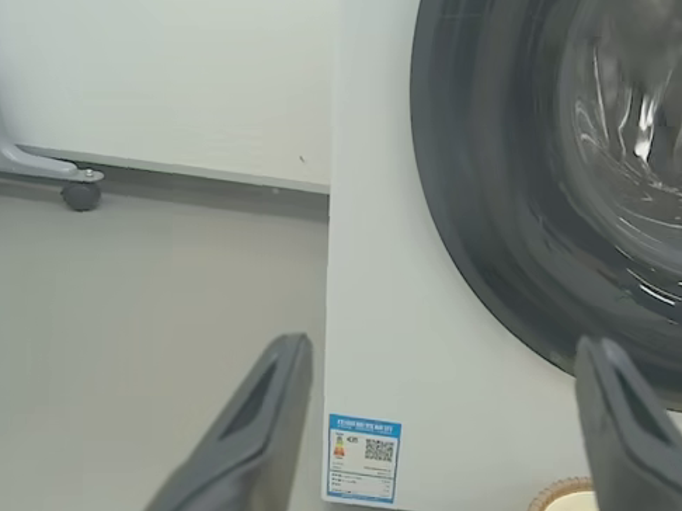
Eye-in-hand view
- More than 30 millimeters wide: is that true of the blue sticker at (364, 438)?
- yes
